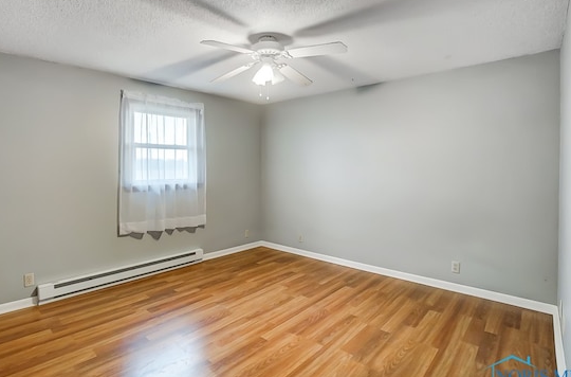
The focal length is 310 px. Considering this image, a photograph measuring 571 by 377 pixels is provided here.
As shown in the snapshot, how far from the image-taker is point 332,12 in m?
2.11

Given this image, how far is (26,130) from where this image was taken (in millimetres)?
2783

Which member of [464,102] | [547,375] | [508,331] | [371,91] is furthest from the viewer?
[371,91]

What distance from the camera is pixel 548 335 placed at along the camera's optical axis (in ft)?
8.50

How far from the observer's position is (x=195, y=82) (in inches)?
147

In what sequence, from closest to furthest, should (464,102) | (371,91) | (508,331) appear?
(508,331) → (464,102) → (371,91)

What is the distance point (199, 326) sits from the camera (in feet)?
8.42

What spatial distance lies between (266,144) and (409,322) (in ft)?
11.0

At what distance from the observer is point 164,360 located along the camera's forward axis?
6.89ft

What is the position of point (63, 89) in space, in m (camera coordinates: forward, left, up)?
(3.00, 2.27, 1.01)

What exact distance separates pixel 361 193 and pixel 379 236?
590 millimetres

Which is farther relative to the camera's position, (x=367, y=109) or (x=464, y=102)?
(x=367, y=109)

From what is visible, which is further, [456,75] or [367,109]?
[367,109]

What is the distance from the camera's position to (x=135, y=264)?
3602mm

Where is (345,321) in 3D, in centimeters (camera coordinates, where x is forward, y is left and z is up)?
(274, -51, -115)

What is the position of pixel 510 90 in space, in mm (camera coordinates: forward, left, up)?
(3096, -2145, 942)

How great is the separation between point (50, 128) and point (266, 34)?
2347mm

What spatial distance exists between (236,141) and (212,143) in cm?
46

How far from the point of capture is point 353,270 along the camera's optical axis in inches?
162

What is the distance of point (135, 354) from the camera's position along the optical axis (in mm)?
2153

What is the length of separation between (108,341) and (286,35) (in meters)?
2.75

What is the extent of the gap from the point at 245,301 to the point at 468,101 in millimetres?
3066

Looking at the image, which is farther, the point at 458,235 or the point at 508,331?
the point at 458,235
